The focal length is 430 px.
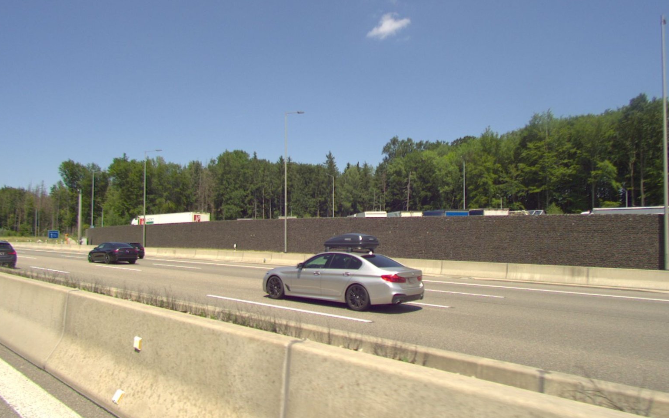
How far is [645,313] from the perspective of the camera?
11.6 meters

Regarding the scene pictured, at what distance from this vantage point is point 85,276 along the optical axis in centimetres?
1947

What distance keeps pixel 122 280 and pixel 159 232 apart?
35.9 meters

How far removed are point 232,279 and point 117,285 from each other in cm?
529

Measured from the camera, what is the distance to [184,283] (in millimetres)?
16924

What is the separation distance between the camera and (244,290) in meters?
14.7

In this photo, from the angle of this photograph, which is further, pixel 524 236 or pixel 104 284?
pixel 524 236

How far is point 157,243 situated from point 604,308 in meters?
49.0

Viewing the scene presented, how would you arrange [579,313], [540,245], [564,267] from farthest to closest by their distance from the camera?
1. [540,245]
2. [564,267]
3. [579,313]

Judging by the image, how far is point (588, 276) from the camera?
19.6 m

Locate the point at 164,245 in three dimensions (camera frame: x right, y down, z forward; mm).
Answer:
(-20097, 4214, 50534)

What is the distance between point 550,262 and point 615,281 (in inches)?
205

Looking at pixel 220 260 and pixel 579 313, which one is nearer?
pixel 579 313

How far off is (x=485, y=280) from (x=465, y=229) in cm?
1900

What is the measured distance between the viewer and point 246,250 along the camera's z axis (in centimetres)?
4095

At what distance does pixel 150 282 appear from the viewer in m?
17.1

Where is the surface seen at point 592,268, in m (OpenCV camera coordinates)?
(11.44, 2.58, 19.55)

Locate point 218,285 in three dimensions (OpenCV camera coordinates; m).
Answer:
(-4.57, 2.90, 16.73)

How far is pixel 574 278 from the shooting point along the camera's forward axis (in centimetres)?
1993

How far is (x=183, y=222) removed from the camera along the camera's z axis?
54069 mm

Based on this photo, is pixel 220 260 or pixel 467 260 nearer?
pixel 467 260

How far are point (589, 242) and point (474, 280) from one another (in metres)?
17.5

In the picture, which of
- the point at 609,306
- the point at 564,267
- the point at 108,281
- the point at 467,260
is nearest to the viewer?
the point at 609,306
